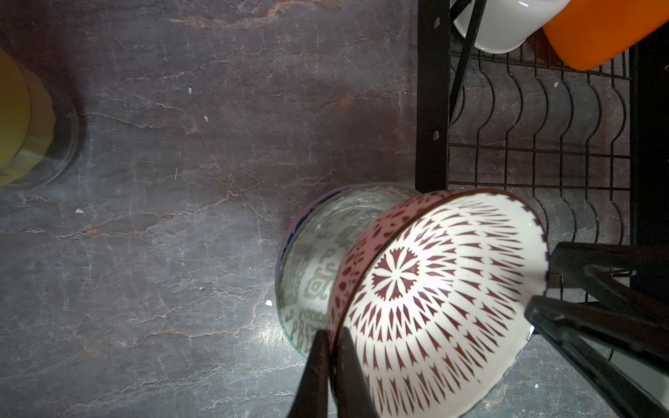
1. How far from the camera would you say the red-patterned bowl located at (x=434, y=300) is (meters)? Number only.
0.148
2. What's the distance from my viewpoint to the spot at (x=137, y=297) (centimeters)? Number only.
21.9
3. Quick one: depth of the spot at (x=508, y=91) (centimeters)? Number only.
26.2
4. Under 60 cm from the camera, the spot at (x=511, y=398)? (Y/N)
Y
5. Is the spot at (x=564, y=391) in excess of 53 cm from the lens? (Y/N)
N
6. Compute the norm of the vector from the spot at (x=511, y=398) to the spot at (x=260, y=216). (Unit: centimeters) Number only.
34.9
